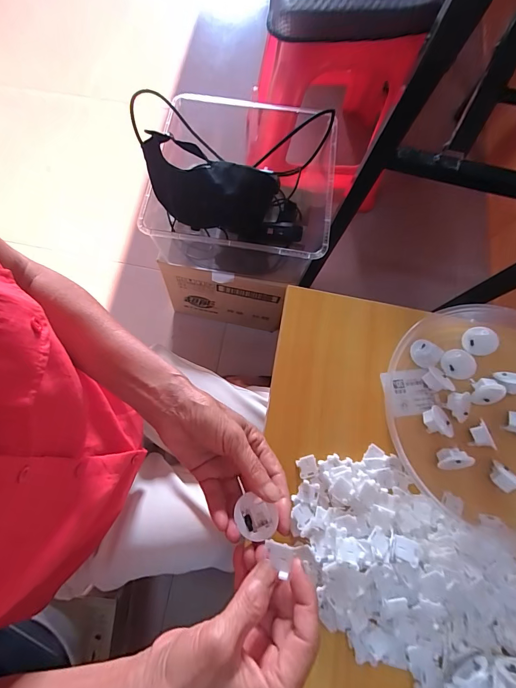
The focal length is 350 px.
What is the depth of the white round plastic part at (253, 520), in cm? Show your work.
Edge pixels: (253, 493), (253, 542)
Actual span ~ 3.8 cm
Span in pixels = 542 - 493 = 49 px
Depth = focal length * actual span / span in pixels = 350 * 3.8 / 49 = 27.1 cm
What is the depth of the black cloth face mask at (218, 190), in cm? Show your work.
Edge pixels: (141, 146), (275, 197)
Actual span ~ 22.6 cm
Span in pixels = sqrt((275 - 141)**2 + (197 - 146)**2) = 143 px
Depth = focal length * actual span / span in pixels = 350 * 22.6 / 143 = 55.3 cm
